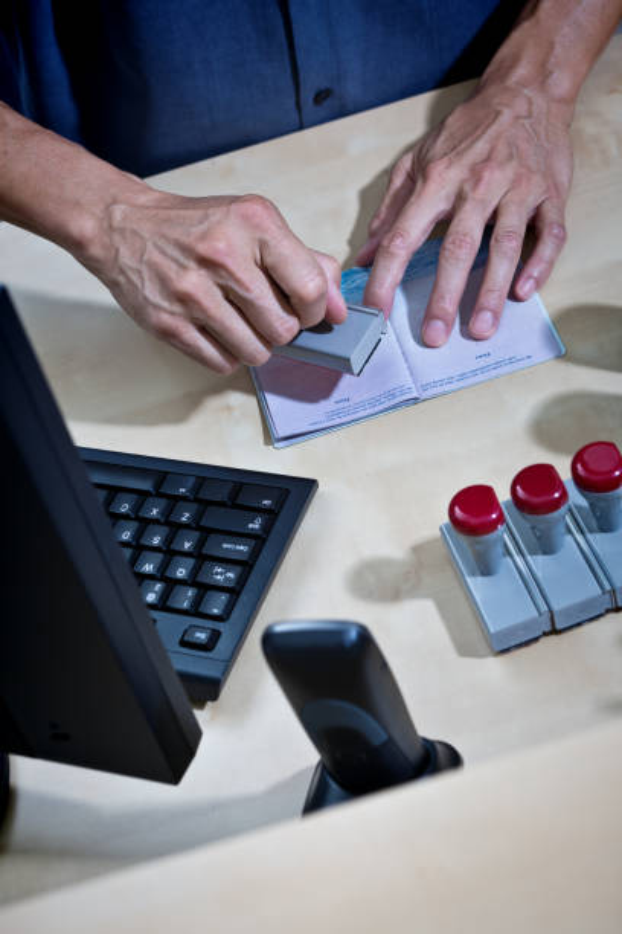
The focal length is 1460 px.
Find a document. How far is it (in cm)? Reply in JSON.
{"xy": [401, 359], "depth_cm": 85.0}
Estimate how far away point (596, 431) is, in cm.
78.8
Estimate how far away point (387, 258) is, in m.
0.88
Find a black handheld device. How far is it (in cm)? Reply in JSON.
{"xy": [349, 710], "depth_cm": 62.0}
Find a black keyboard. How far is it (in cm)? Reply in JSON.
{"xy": [198, 550], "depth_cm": 76.5}
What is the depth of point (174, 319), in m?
0.86
